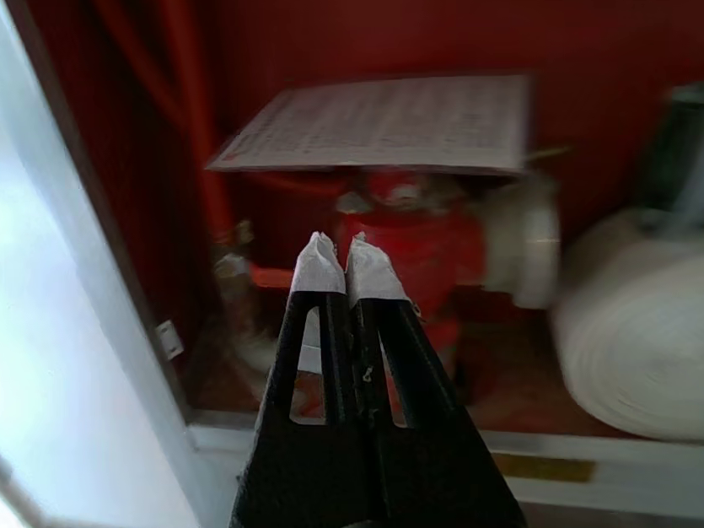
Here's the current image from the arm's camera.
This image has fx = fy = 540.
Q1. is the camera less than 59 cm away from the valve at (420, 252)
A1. Yes.

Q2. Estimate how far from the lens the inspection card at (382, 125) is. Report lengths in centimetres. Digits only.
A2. 36.3

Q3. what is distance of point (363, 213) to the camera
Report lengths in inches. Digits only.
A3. 16.0

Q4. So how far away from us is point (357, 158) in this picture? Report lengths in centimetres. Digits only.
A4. 33.1

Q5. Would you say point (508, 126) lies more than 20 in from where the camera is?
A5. No.

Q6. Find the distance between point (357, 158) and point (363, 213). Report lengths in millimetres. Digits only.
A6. 80

